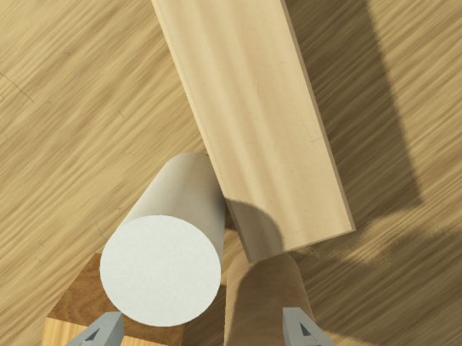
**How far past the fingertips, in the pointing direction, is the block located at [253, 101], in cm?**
Roughly 1.4 cm ahead of the tips.

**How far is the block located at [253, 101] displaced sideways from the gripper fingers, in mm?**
Just about 12 mm to the right.

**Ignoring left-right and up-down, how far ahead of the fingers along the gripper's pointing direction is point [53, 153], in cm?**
Still 6.0 cm.

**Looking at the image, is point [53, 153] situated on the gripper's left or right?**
My answer: left.

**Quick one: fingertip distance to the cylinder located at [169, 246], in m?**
Looks like 0.023 m.

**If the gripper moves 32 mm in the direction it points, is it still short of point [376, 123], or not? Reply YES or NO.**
YES.

